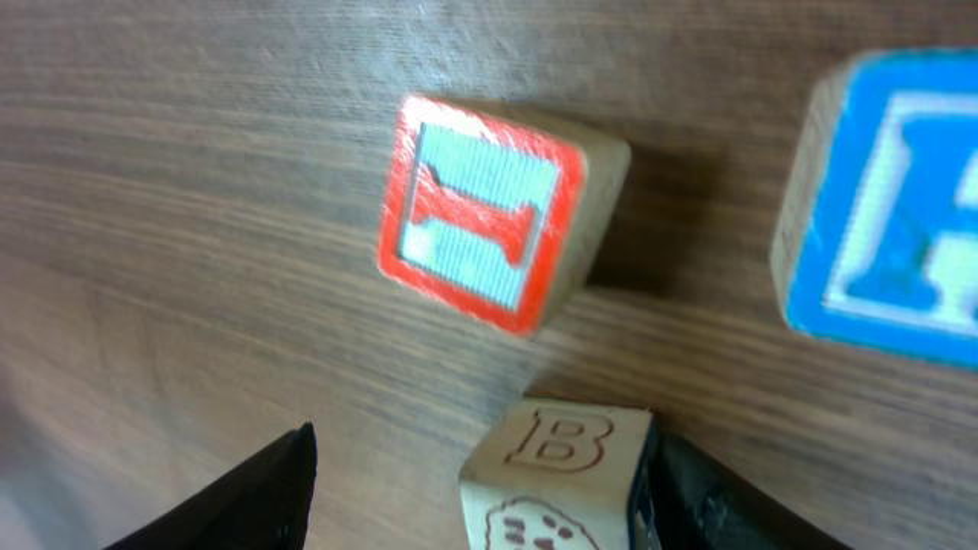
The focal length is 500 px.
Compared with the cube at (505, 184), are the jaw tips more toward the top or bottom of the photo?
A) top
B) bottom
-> B
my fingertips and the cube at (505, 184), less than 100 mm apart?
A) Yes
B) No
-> A
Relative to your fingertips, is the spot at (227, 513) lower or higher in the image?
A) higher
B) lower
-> B
